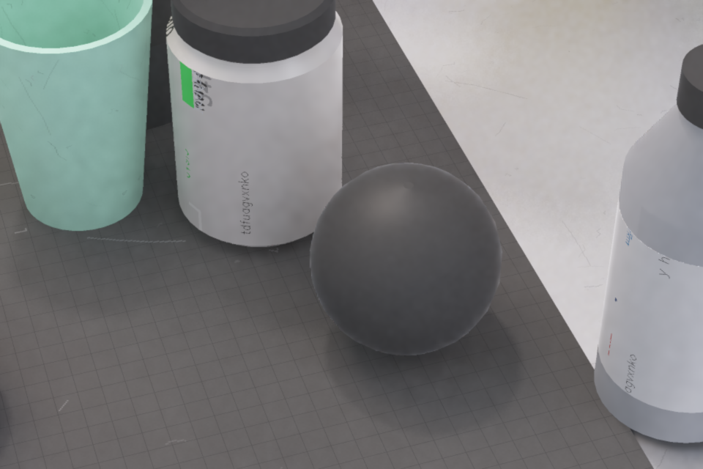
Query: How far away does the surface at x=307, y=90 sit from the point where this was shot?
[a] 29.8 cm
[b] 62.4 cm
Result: b
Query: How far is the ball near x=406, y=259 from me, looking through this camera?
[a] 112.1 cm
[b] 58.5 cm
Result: b
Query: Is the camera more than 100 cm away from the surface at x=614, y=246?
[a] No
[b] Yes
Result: a
